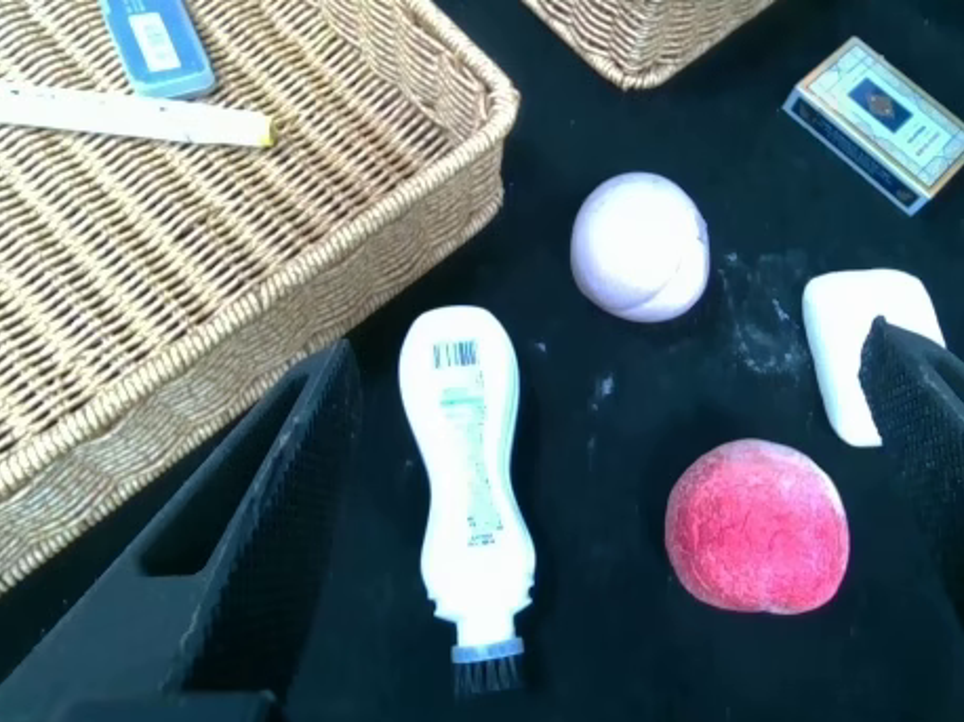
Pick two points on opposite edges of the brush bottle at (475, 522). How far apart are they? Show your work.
Real size ~ 13.7 cm
Endpoints: (450, 306), (492, 659)
Apparent size = sqrt((492 - 450)**2 + (659 - 306)**2) = 355 px
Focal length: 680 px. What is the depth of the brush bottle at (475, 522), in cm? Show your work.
Distance = focal length * real size / apparent size = 680 * 13.7 / 355 = 26.2 cm
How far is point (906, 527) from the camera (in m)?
0.31
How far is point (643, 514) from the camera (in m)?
0.30
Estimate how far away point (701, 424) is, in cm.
31.7
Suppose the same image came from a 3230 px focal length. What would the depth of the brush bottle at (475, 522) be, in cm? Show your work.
Distance = focal length * real size / apparent size = 3230 * 13.7 / 355 = 124.7 cm
